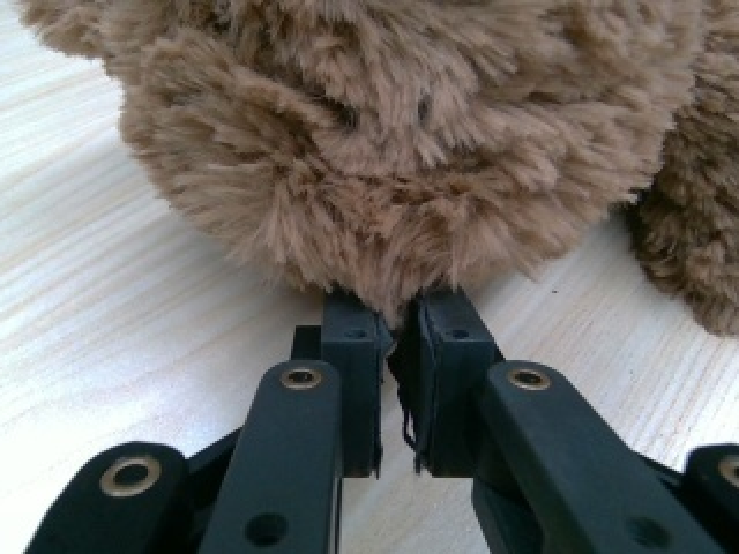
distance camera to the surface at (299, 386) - 2.8 inches
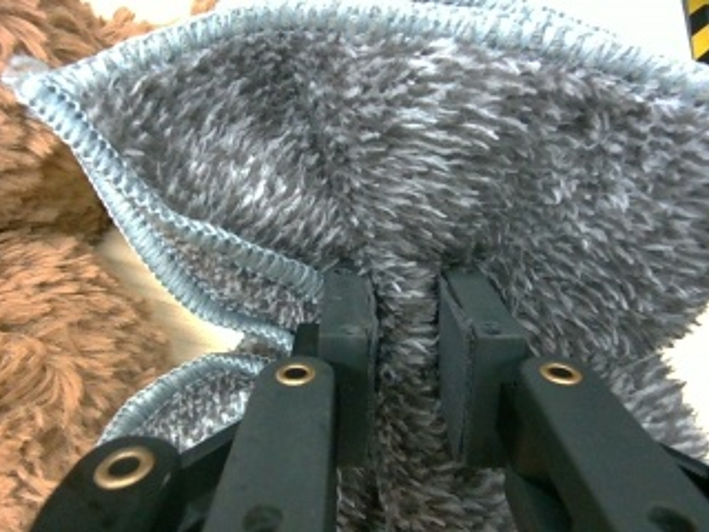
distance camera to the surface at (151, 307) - 7.3 inches
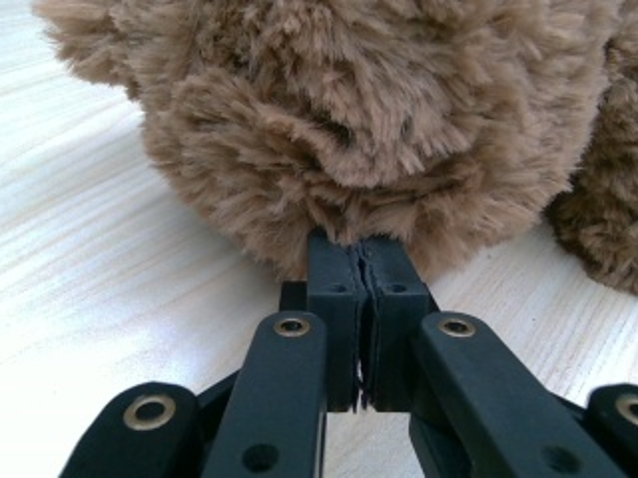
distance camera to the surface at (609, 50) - 5.1 inches
